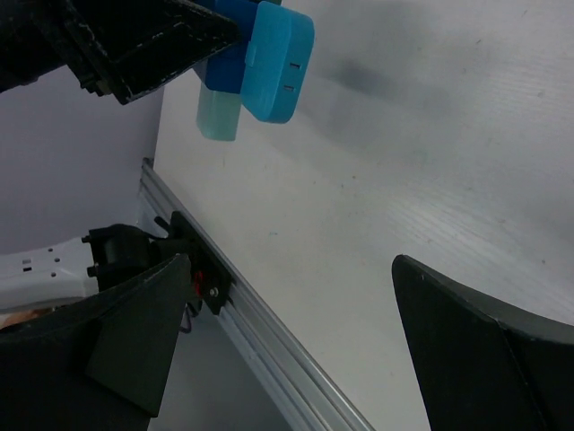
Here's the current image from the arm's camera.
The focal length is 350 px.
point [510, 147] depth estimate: 8.5 in
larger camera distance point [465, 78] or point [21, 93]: point [21, 93]
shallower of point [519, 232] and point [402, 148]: point [519, 232]
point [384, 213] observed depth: 11.4 in
